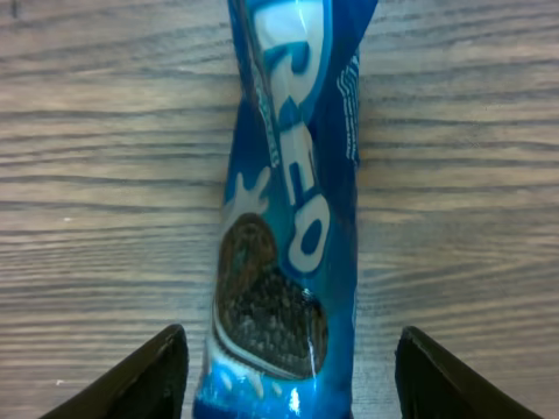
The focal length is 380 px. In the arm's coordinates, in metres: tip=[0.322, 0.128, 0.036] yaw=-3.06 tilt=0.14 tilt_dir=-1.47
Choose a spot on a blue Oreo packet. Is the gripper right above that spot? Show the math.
Blue Oreo packet: pixel (278, 342)
Spot straight below the gripper: (289, 346)
Offset right in the image: about -0.002 m
Offset up in the image: about 0.011 m
Image right, in the arm's axes = (cos(yaw), sin(yaw)) = (cos(-3.06), sin(-3.06)) = (-0.997, -0.082)
Image up, in the arm's axes = (-sin(yaw), cos(yaw)) = (0.082, -0.997)
Move = offset right * image right + offset up * image up = -0.002 * (-0.997, -0.082) + 0.011 * (0.082, -0.997) = (0.003, -0.011) m
Target = tip + move = (0.322, 0.128) + (0.003, -0.011) = (0.325, 0.117) m
Distance to move = sqrt(0.003^2 + (-0.011)^2) = 0.011 m
Lined up (within 0.02 m)? 0.011 < 0.02, so yes
